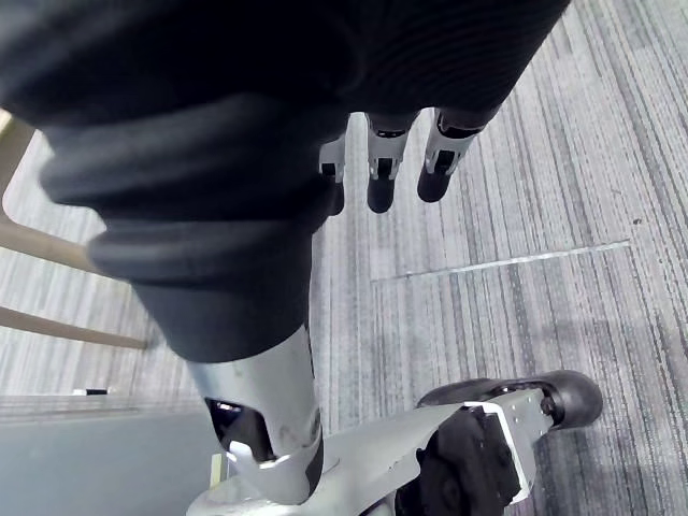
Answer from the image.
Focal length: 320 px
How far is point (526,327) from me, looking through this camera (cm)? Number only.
39.0

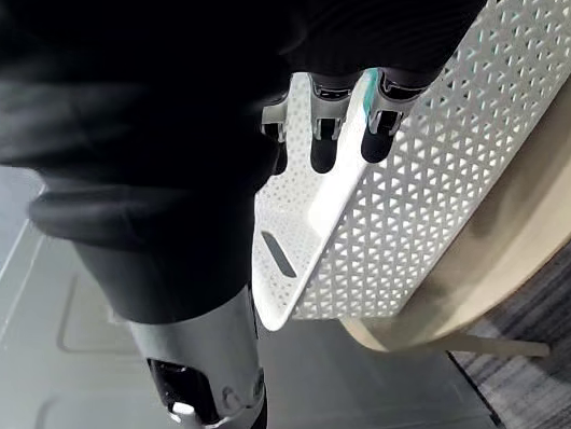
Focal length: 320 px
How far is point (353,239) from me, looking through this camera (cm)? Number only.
23.6

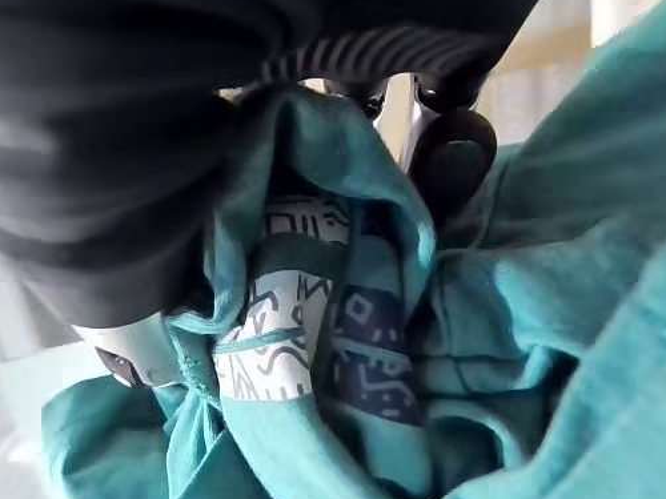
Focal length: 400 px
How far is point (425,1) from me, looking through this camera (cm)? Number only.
6.1

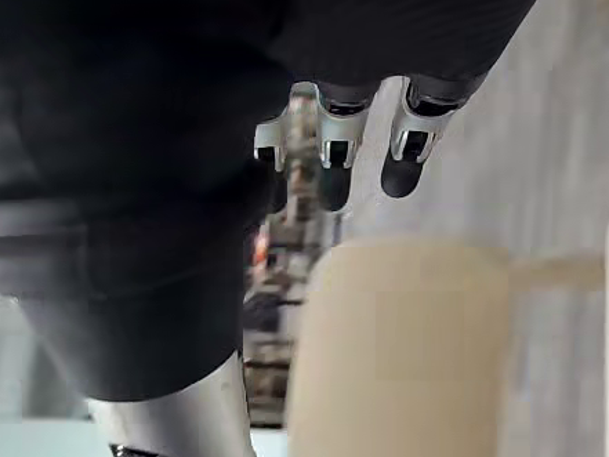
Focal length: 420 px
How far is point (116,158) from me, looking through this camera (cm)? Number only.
4.3

